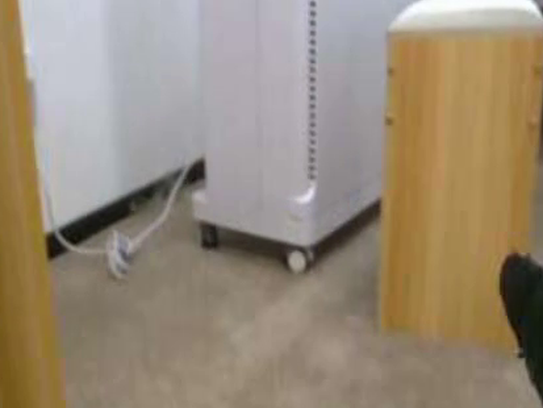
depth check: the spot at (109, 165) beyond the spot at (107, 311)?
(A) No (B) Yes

B

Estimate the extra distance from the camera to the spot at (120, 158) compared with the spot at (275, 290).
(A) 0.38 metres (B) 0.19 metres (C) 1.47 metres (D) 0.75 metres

A

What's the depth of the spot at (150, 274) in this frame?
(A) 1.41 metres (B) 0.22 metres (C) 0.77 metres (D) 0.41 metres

A

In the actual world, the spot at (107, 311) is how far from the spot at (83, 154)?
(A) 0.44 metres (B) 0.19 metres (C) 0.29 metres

A

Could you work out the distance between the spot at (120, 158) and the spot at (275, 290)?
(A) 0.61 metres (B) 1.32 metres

A

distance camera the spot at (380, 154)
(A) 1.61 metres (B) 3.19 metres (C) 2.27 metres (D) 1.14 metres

A

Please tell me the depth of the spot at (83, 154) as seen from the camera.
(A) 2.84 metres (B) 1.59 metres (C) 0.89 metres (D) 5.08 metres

B

